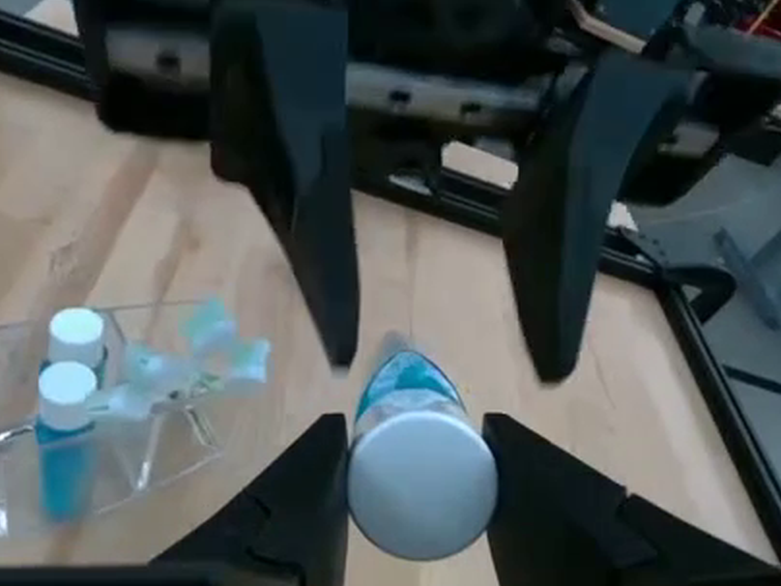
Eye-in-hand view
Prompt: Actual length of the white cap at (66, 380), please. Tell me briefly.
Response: Approximately 0.03 m.

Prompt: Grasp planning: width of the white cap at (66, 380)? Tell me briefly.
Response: About 0.02 m.

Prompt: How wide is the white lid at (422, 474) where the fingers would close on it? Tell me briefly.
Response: Probably around 0.02 m.

